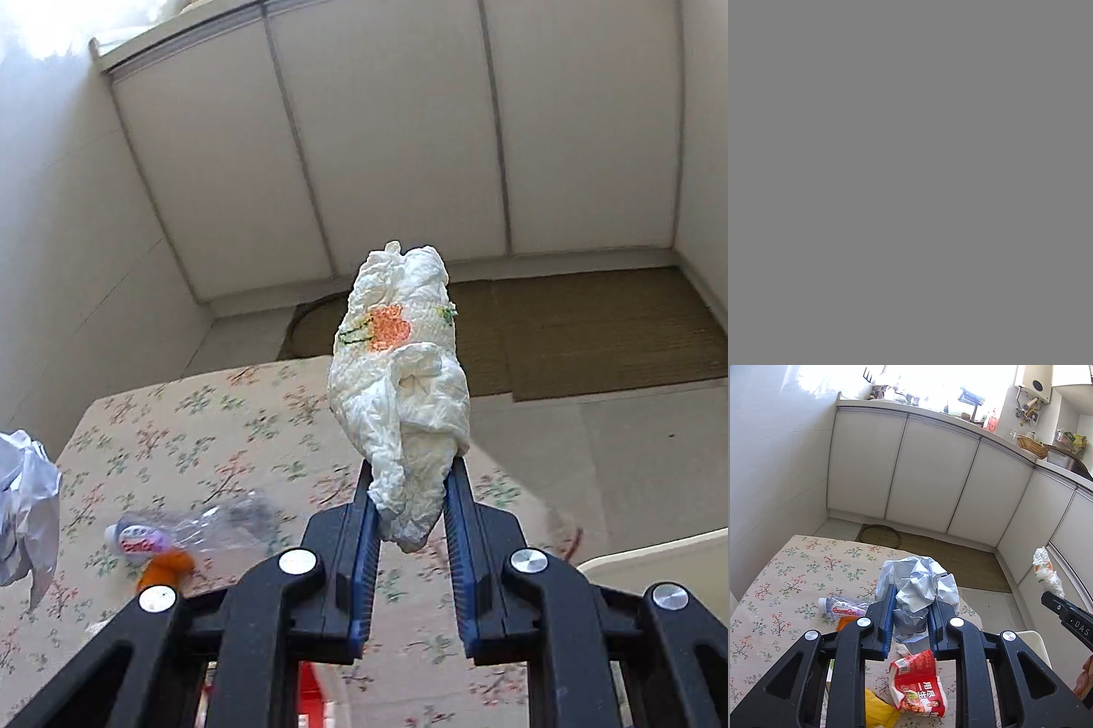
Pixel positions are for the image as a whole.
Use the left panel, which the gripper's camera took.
In the real scene, the point at 130,358 and the tissue wad located at 400,384 are separated by 0.94 meters, point to point.
Seen from the camera, the tissue wad located at 400,384 lies at a depth of 0.12 meters.
Taking depth into account, the point at 390,573 and the point at 247,58 are 0.90 meters apart.
In this image, the point at 544,298 is behind the point at 390,573 by roughly 0.63 meters.
The distance separating the point at 486,337 and the point at 200,267 is roughly 0.72 meters.
The point at 616,211 and the point at 544,298 sit about 0.26 meters from each other.
The camera sees the point at 200,267 at a depth of 1.10 meters.
